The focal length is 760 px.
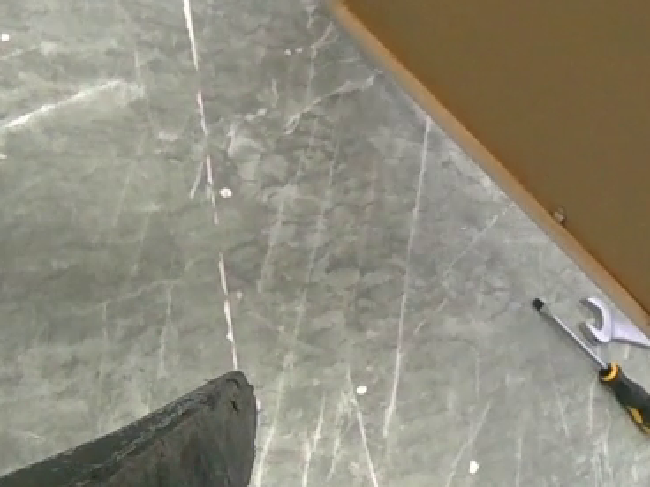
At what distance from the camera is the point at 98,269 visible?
402 millimetres

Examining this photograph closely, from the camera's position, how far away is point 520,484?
0.531 metres

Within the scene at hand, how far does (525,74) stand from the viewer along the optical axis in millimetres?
385

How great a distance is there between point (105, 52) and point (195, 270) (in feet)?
0.411

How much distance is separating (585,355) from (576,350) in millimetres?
12

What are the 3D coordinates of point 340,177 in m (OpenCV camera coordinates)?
(0.012, -0.043, 0.520)

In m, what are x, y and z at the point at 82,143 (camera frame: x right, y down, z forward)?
(-0.117, -0.049, 0.419)

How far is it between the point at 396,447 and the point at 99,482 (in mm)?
398

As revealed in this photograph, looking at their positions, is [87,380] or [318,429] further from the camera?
[318,429]

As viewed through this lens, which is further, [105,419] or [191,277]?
[191,277]

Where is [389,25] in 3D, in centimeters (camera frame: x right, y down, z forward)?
(4.0, -12.9, 46.3)

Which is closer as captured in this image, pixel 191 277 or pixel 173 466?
pixel 173 466

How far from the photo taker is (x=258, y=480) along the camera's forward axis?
413 mm

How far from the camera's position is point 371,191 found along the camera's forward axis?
532mm

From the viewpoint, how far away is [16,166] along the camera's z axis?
396mm

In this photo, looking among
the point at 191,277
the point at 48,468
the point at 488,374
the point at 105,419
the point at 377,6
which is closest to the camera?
the point at 48,468

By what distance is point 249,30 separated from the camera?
20.17 inches

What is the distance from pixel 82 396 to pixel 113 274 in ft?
0.205

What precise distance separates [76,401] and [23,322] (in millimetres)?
42

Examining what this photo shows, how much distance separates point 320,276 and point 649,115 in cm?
22.6

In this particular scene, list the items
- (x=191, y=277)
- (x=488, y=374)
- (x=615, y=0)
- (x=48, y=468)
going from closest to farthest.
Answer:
(x=48, y=468) < (x=615, y=0) < (x=191, y=277) < (x=488, y=374)

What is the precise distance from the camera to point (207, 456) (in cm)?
12.6

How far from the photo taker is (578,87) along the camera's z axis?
0.357 m
